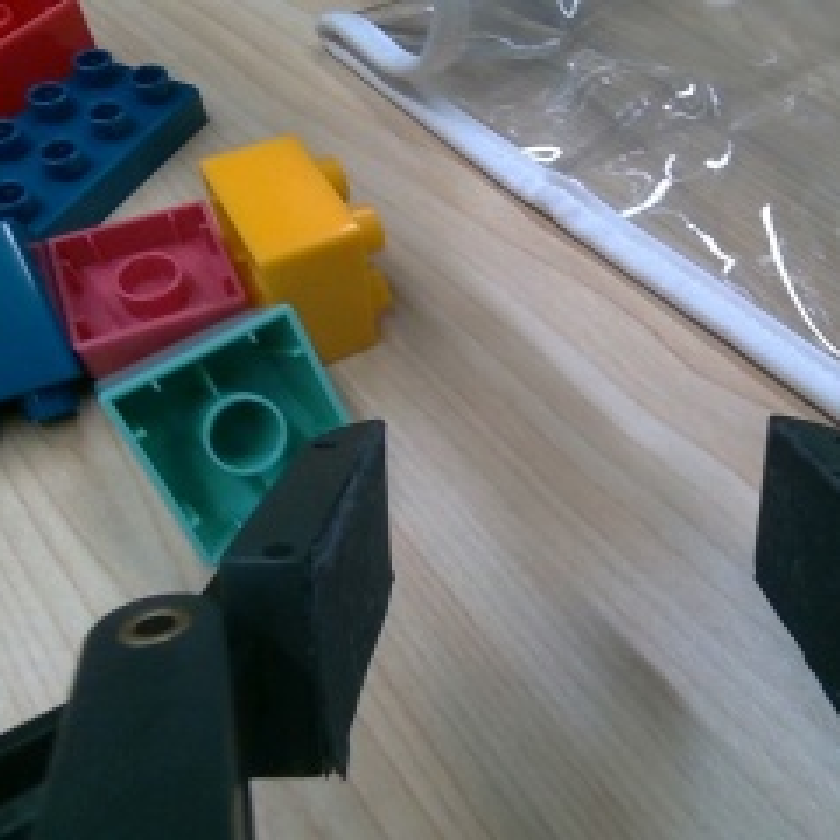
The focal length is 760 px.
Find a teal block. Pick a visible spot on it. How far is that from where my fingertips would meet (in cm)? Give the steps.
Where the fingertips would meet: at (573, 464), depth ≈ 11.2 cm
Teal block: at (222, 404), depth ≈ 12.3 cm
Ahead = object depth − fingertip depth = 12.3 − 11.2 = 1.1 cm
Right of the fingertips ≈ -5.6 cm
Down from the fingertips ≈ -0.9 cm
Straight-line distance = √(ahead² + right² + down²) = √(1.1² + (-5.6)² + (-0.9)²) = 5.8 cm
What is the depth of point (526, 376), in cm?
15.7
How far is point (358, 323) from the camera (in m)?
0.15
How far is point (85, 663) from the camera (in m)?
0.06
